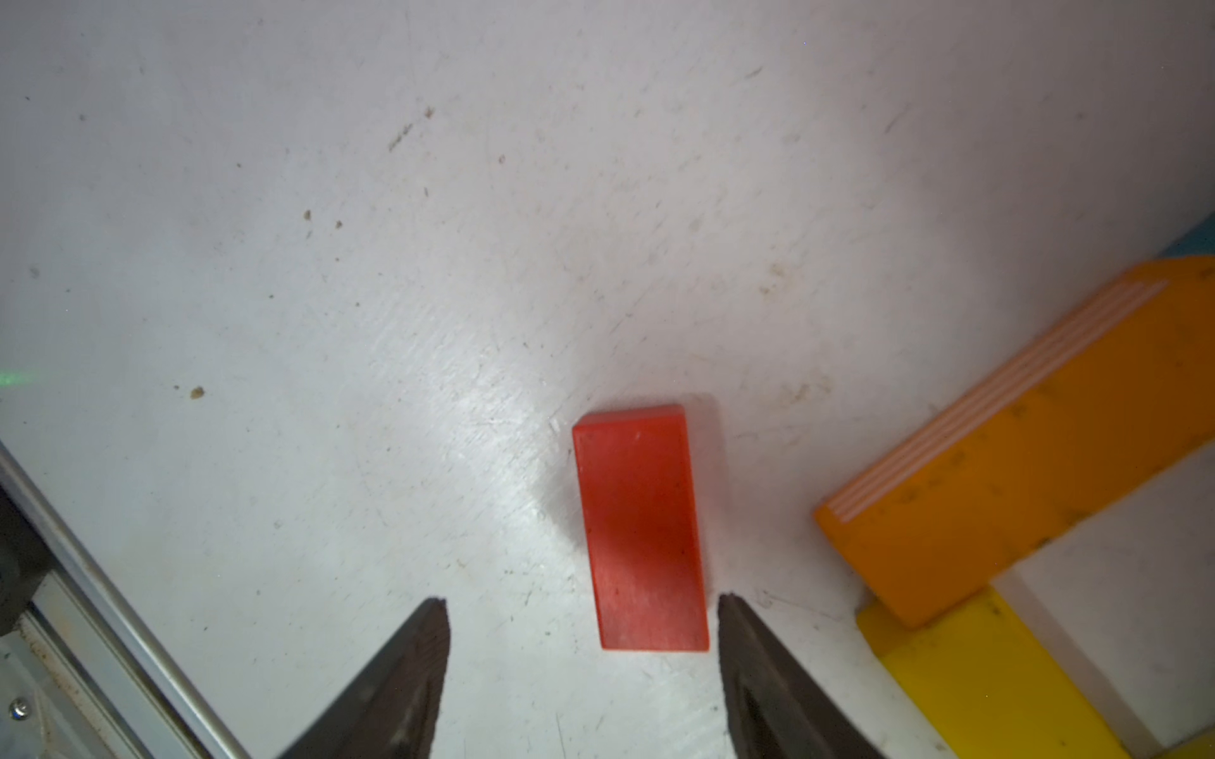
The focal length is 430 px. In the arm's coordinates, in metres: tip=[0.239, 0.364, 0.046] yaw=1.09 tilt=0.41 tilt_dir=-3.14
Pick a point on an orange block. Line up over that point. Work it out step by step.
Orange block: pixel (1025, 446)
Where the gripper would land: (608, 576)
Gap right in the image ~ 0.091 m
Gap up in the image ~ 0.038 m
Image right, in the arm's axes = (cos(yaw), sin(yaw)) = (cos(1.09), sin(1.09)) = (0.462, 0.887)
Image up, in the arm's axes = (-sin(yaw), cos(yaw)) = (-0.887, 0.462)
Move = gap right * image right + gap up * image up = 0.091 * (0.462, 0.887) + 0.038 * (-0.887, 0.462) = (0.008, 0.098) m
New position = tip + move = (0.239, 0.364) + (0.008, 0.098) = (0.247, 0.462) m
Length of the move = sqrt(0.008**2 + 0.098**2) = 0.098 m
Lined up before moving (within 0.02 m)? 0.098 >= 0.02, so no
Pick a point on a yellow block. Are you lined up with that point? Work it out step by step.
Yellow block: pixel (986, 683)
Where the gripper would land: (608, 576)
Gap right in the image ~ 0.089 m
Gap up in the image ~ -0.015 m
Image right, in the arm's axes = (cos(yaw), sin(yaw)) = (cos(1.09), sin(1.09)) = (0.462, 0.887)
Image up, in the arm's axes = (-sin(yaw), cos(yaw)) = (-0.887, 0.462)
Move = gap right * image right + gap up * image up = 0.089 * (0.462, 0.887) + (-0.015) * (-0.887, 0.462) = (0.054, 0.072) m
New position = tip + move = (0.239, 0.364) + (0.054, 0.072) = (0.293, 0.436) m
Length of the move = sqrt(0.054**2 + 0.072**2) = 0.090 m
Lined up (within 0.02 m)? 0.090 >= 0.02, so no
